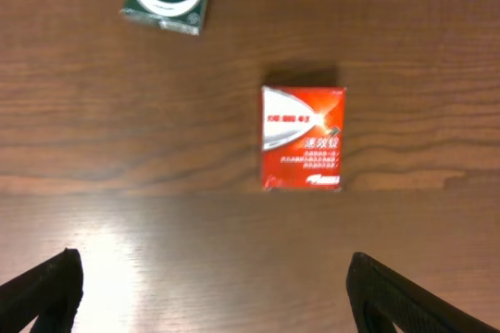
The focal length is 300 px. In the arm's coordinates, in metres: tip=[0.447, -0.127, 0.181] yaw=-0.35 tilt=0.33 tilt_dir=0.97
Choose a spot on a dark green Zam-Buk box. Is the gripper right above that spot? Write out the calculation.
Dark green Zam-Buk box: pixel (176, 15)
Spot straight below the gripper: (198, 178)
Offset right in the image ~ -0.019 m
Offset up in the image ~ 0.137 m
Image right, in the arm's axes = (cos(yaw), sin(yaw)) = (cos(-0.35), sin(-0.35)) = (0.939, -0.343)
Image up, in the arm's axes = (-sin(yaw), cos(yaw)) = (0.343, 0.939)
Move = offset right * image right + offset up * image up = -0.019 * (0.939, -0.343) + 0.137 * (0.343, 0.939) = (0.029, 0.135) m
New position = tip + move = (0.447, -0.127) + (0.029, 0.135) = (0.476, 0.008) m
Distance to move = sqrt(0.029**2 + 0.135**2) = 0.138 m
Lined up (within 0.02 m)? 0.138 >= 0.02, so no
